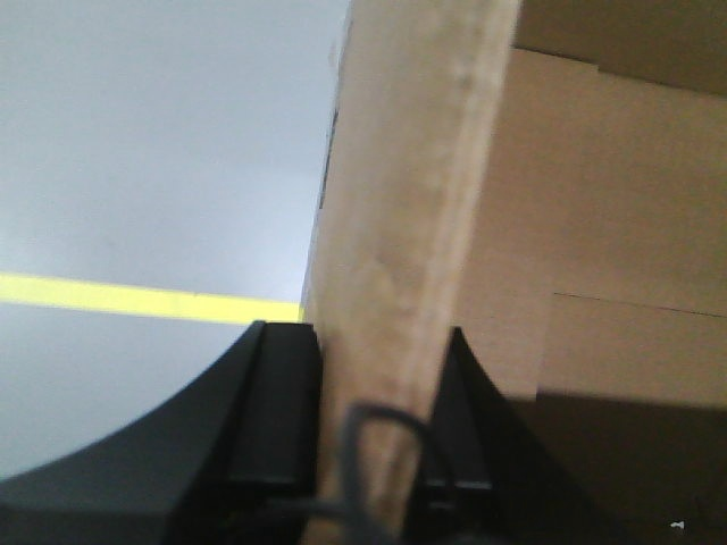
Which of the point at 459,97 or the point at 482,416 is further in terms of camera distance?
the point at 482,416

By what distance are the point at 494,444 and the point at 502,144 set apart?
279 millimetres

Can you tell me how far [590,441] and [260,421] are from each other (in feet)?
1.060

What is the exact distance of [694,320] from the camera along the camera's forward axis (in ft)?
1.198

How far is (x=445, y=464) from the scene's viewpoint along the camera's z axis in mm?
74

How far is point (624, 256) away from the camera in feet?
1.152

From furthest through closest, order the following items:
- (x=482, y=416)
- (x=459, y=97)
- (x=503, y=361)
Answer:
(x=503, y=361) → (x=482, y=416) → (x=459, y=97)

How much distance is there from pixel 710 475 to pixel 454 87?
0.402 meters

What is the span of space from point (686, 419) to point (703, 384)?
0.026m

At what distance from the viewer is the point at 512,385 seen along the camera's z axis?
333 mm

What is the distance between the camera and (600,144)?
0.343 m

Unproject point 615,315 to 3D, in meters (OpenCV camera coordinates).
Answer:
(0.165, 0.042, 0.353)

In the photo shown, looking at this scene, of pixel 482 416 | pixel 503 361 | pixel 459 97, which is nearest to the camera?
pixel 459 97

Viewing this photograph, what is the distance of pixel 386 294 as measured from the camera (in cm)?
6.8

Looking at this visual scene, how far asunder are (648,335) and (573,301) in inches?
2.16

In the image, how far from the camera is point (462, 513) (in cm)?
7.3

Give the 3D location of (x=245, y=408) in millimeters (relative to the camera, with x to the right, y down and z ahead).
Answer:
(-16, 24, 84)

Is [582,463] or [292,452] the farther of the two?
[582,463]

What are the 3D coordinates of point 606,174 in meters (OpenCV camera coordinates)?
(0.157, -0.045, 0.347)

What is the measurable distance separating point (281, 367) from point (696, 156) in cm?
35.9

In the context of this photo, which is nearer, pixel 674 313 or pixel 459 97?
pixel 459 97

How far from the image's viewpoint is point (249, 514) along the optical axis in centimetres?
7.3

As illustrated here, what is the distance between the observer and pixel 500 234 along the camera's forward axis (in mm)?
334
